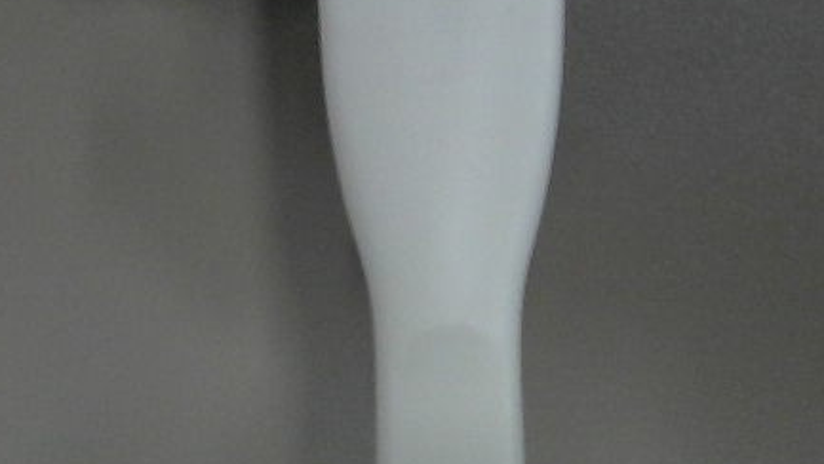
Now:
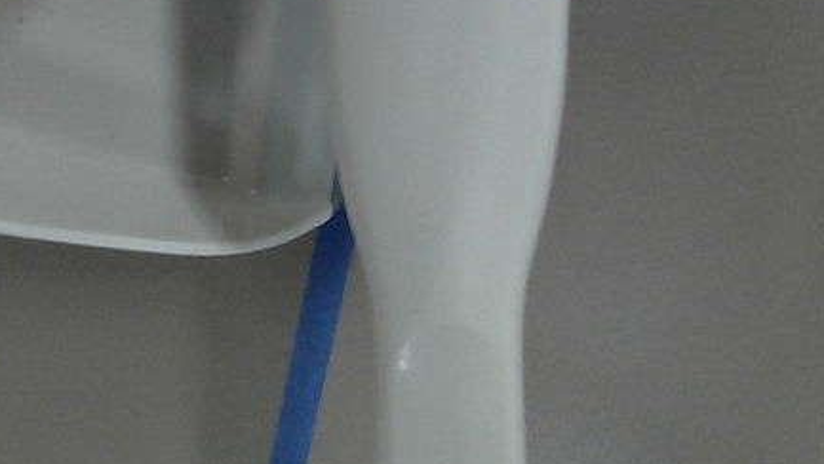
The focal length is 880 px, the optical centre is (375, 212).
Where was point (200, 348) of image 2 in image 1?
out of view
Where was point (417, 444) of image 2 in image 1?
moved
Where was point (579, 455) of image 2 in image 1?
out of view
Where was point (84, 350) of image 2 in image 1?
out of view
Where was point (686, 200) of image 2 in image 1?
out of view
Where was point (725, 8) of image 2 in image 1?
out of view
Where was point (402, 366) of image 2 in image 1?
moved
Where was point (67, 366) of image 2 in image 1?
out of view
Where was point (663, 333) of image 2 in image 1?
out of view
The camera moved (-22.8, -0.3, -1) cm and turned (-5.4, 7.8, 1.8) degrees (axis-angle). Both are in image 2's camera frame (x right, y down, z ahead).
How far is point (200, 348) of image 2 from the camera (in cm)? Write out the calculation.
In image 1: out of view, so can't triangulate
Depth by eye ≈ 23.4 cm
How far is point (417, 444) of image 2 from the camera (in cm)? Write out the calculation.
In image 1: it moved, so can't triangulate
Depth by eye ≈ 12.6 cm
